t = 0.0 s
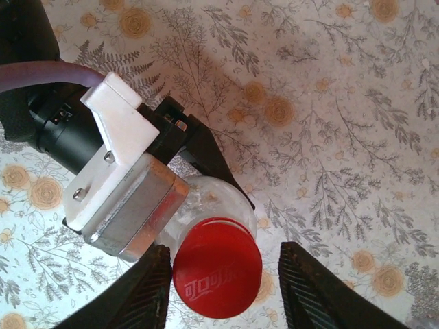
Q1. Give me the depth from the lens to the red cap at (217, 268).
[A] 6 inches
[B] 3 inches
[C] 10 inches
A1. [B] 3 inches

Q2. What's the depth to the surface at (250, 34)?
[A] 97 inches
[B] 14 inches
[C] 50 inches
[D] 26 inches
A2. [B] 14 inches

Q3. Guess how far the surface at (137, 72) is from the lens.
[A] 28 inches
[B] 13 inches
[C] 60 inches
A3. [B] 13 inches

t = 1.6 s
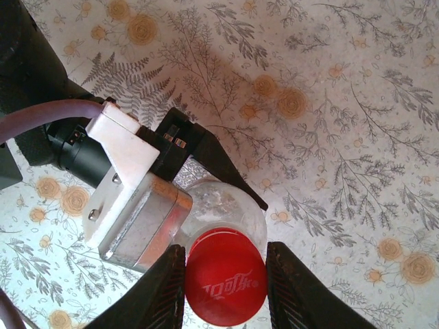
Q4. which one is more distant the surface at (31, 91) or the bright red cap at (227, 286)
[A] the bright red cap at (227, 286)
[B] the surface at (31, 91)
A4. [B] the surface at (31, 91)

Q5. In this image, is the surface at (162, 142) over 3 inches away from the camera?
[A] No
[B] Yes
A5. [B] Yes

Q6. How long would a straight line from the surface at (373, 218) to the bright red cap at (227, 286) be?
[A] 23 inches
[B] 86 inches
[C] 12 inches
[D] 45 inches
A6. [C] 12 inches

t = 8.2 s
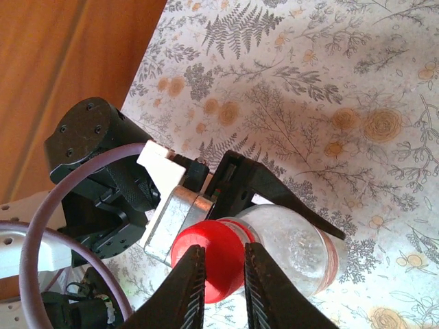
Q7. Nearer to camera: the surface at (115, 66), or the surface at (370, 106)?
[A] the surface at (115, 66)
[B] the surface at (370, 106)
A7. [B] the surface at (370, 106)

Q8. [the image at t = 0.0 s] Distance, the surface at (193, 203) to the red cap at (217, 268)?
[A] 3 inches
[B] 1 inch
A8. [A] 3 inches

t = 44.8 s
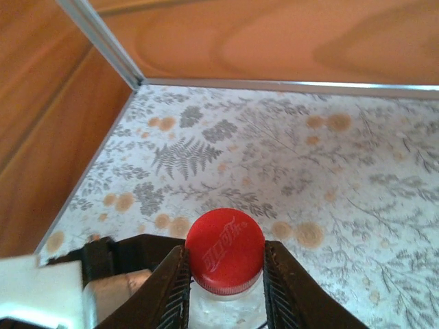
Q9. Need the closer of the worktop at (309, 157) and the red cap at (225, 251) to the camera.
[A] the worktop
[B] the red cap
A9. [B] the red cap

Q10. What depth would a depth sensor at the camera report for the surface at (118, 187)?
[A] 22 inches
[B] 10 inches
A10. [A] 22 inches

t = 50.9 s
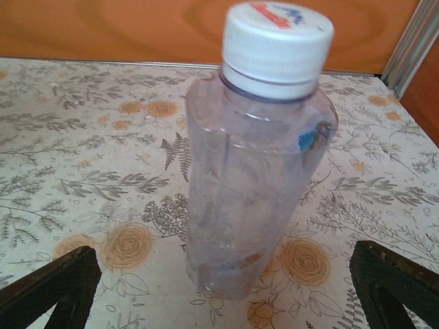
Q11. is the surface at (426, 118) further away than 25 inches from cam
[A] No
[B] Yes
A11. [A] No

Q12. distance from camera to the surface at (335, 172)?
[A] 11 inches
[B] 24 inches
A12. [A] 11 inches

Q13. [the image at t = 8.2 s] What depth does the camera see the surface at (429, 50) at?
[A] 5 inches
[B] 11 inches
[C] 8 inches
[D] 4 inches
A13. [B] 11 inches

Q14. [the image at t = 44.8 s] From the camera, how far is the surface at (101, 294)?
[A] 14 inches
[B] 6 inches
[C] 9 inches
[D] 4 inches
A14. [D] 4 inches

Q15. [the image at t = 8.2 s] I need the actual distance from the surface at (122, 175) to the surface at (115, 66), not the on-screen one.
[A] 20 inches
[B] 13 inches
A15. [A] 20 inches

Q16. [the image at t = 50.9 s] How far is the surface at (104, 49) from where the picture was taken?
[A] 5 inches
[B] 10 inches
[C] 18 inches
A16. [C] 18 inches

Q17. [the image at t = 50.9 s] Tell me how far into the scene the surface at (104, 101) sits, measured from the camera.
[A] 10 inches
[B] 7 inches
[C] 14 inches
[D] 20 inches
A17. [C] 14 inches

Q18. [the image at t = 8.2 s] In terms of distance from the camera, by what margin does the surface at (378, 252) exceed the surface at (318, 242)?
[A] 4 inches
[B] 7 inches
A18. [A] 4 inches

